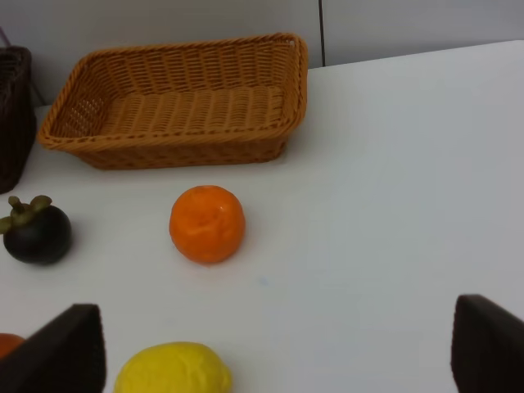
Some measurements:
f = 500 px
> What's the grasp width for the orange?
Roughly 6.9 cm.
